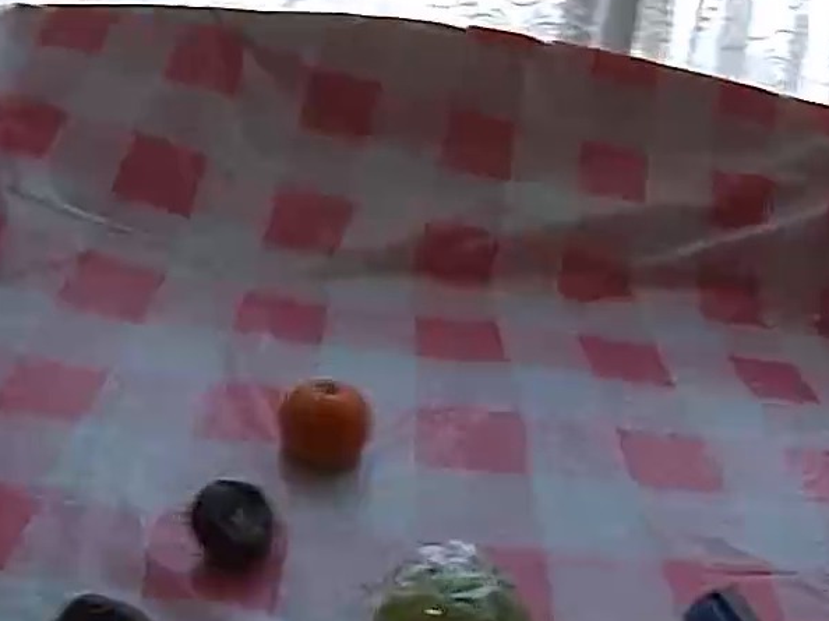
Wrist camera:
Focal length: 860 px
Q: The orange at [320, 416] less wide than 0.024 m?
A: No
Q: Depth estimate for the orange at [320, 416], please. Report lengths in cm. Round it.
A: About 40 cm.
